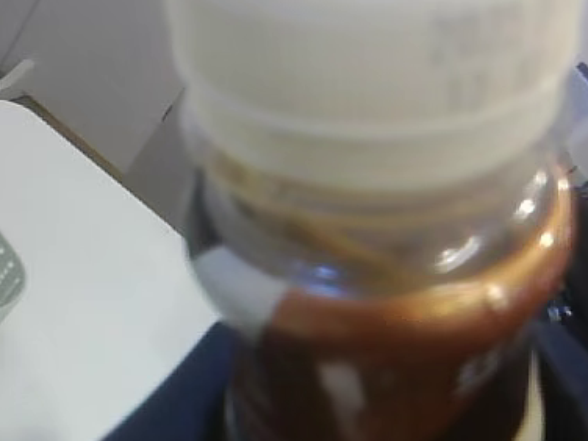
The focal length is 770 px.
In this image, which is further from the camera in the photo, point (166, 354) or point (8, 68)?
point (8, 68)

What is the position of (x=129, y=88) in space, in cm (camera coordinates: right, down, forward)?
(-39.2, -31.8, 188.1)

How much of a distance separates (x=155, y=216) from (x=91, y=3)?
1.179m

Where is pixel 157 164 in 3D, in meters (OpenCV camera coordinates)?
(-0.329, -0.136, 1.905)

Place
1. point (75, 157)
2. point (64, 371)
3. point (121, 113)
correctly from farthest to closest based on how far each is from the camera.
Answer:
1. point (121, 113)
2. point (75, 157)
3. point (64, 371)

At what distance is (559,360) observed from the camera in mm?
98

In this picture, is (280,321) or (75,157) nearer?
(280,321)

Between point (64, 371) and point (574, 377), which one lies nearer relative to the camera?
point (574, 377)

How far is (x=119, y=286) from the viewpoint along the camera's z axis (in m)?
0.673

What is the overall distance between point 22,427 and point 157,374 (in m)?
0.122

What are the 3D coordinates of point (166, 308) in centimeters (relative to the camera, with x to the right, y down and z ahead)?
(-10.9, 7.5, 68.5)

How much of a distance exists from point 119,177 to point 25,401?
147.6 centimetres

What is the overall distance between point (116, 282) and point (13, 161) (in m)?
0.150

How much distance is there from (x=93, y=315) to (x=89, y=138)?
1.399 meters

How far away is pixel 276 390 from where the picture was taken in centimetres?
7.6

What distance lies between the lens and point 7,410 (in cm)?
52.2

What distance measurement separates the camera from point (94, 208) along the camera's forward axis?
28.90 inches

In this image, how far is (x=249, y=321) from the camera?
0.073m

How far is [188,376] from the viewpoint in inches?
3.97

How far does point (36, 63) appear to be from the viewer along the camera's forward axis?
74.73 inches

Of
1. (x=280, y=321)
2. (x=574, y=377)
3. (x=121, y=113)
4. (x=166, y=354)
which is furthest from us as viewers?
(x=121, y=113)

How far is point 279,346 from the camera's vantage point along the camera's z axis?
7.2 centimetres
